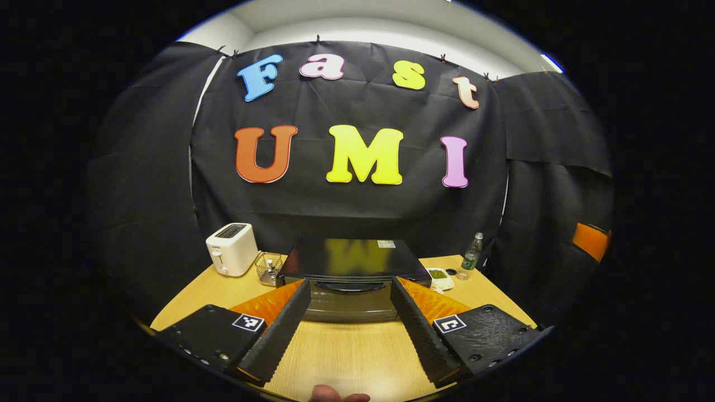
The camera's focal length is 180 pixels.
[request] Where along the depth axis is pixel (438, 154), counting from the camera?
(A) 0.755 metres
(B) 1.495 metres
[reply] (A)
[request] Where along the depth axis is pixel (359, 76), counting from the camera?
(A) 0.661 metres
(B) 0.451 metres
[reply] (A)
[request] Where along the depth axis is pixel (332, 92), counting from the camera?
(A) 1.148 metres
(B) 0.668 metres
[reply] (B)
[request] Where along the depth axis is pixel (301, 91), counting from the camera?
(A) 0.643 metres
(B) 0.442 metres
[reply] (A)
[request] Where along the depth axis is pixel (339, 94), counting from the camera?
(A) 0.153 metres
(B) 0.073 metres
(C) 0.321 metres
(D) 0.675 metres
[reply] (D)
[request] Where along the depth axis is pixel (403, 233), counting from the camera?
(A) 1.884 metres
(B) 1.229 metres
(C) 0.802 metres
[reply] (C)
